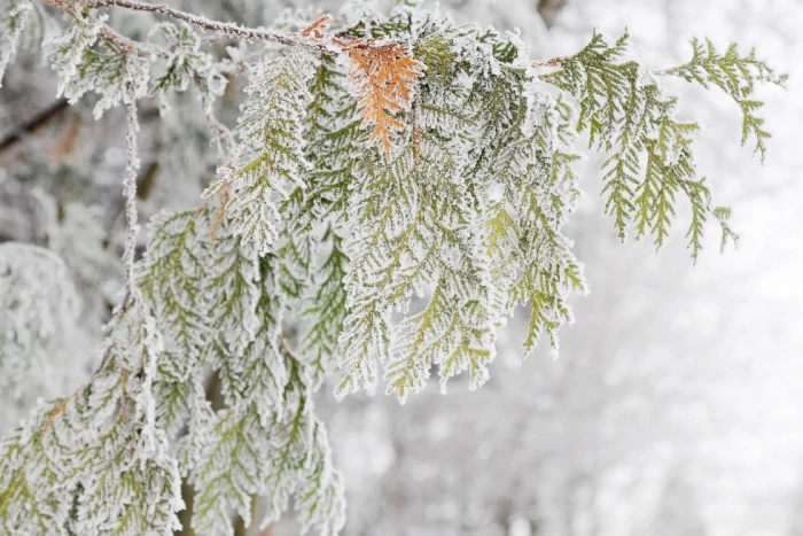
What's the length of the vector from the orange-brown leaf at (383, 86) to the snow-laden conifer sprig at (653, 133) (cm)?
Just about 13.6 cm.
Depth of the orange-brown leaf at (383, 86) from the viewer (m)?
About 0.482 m from the camera.
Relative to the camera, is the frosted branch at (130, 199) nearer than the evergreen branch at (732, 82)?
No.
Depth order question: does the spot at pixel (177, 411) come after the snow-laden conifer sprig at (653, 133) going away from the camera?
Yes.
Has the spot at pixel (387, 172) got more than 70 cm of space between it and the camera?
No.
